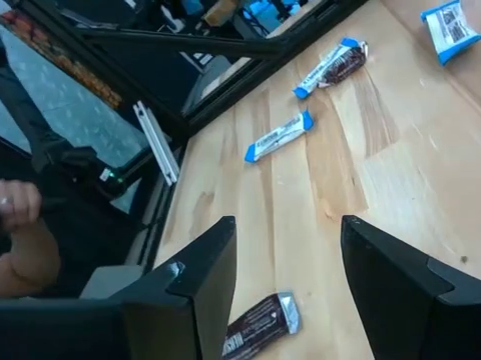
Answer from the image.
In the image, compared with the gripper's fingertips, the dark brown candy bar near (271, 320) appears lower.
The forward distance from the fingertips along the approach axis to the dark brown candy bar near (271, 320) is 7.9 cm.
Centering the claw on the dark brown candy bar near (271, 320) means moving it 0.7 cm to the left and 11.3 cm down.
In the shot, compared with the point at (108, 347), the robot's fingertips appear higher.
